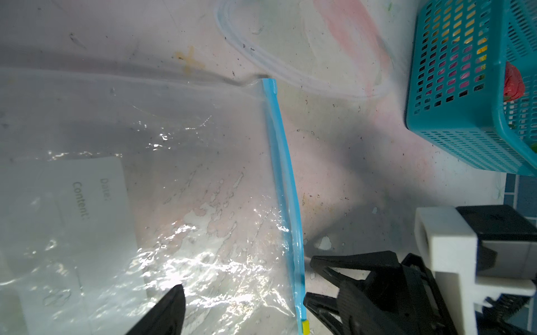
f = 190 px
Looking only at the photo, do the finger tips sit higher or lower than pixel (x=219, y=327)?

higher

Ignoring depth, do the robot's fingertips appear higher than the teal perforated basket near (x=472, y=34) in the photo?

no

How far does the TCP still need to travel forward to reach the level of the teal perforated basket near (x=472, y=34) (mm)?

216 mm

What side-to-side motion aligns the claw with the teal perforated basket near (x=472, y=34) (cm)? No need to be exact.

right 26 cm

